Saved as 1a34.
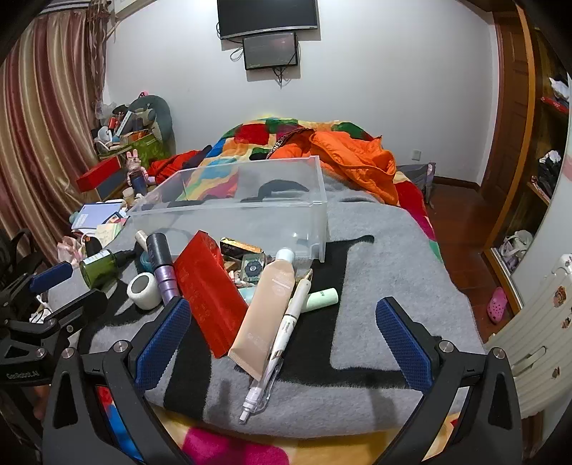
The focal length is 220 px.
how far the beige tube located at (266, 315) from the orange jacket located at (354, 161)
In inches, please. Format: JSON {"answer_in": 18.7}
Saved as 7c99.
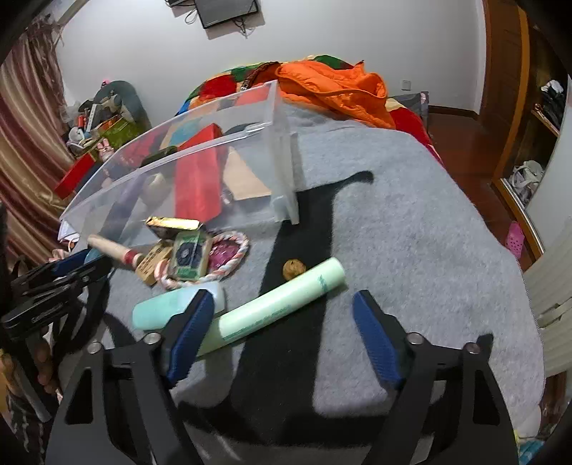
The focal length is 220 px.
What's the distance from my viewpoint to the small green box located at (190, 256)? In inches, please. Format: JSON {"answer_in": 5.7}
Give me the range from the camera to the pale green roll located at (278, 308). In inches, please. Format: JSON {"answer_in": 4.4}
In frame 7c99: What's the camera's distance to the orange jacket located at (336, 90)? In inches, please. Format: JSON {"answer_in": 14.3}
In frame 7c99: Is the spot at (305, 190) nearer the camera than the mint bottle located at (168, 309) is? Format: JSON {"answer": false}
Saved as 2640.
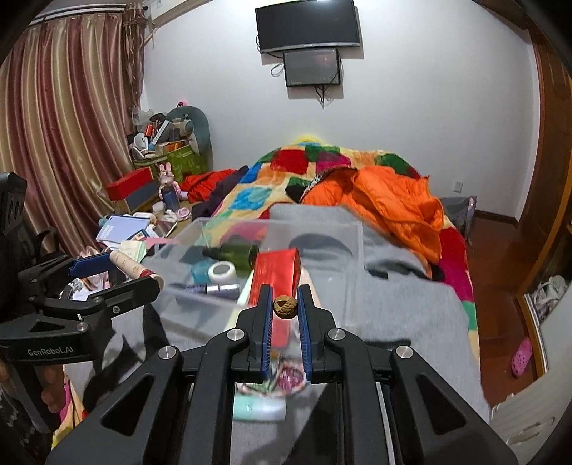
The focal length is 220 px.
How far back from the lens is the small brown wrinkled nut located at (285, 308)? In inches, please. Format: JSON {"answer_in": 4.4}
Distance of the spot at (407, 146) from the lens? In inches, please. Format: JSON {"answer_in": 55.4}
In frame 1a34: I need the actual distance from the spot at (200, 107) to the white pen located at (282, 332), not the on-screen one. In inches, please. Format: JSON {"answer_in": 77.9}
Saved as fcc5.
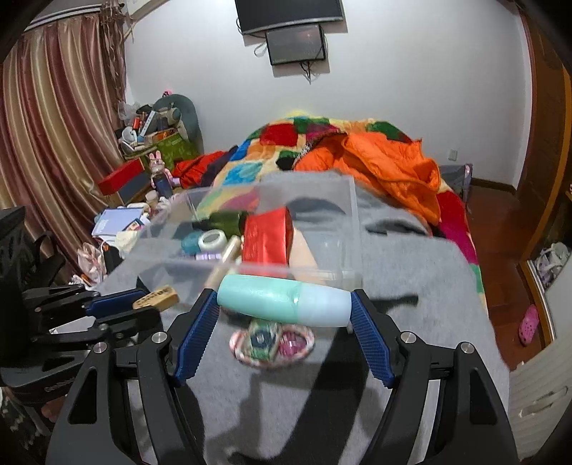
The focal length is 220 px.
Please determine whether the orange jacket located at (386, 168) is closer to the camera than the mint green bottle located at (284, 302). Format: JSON {"answer": false}
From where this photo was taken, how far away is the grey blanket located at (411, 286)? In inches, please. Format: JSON {"answer_in": 7.6}
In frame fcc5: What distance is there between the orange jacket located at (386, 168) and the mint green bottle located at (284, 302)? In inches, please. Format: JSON {"answer_in": 16.4}
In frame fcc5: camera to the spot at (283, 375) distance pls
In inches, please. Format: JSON {"answer_in": 6.1}
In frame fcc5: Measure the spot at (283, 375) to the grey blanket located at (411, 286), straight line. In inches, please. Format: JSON {"answer_in": 5.9}
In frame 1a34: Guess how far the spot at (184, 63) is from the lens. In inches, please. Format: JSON {"answer_in": 51.2}
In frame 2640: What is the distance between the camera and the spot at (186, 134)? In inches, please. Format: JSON {"answer_in": 65.3}
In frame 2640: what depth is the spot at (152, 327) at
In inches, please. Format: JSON {"answer_in": 9.5}
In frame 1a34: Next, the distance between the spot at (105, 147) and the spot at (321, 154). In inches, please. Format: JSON {"answer_in": 77.4}
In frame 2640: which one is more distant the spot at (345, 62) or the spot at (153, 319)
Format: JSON {"answer": "spot at (345, 62)"}
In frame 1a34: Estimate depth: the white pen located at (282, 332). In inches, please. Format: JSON {"answer_in": 6.3}
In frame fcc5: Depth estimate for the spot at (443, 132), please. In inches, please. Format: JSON {"answer_in": 50.1}
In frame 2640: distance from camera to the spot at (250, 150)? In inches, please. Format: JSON {"answer_in": 71.3}
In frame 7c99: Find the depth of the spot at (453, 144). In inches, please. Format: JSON {"answer_in": 46.0}
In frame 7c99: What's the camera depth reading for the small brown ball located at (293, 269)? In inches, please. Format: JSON {"answer_in": 5.0}
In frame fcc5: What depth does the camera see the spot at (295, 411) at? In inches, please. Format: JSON {"answer_in": 5.1}
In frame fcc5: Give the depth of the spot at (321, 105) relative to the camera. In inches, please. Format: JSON {"answer_in": 56.9}
